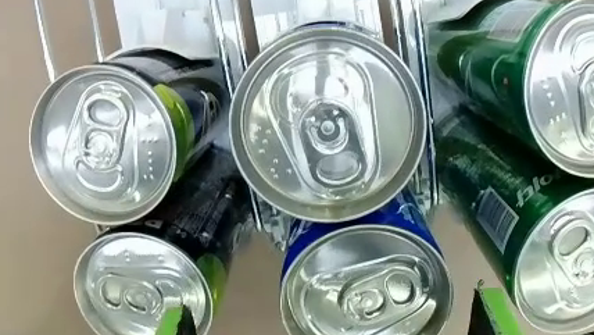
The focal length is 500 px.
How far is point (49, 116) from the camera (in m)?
0.149
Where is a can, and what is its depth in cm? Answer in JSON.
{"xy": [328, 117], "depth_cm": 12.6}
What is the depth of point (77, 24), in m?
0.259
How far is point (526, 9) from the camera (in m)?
0.137
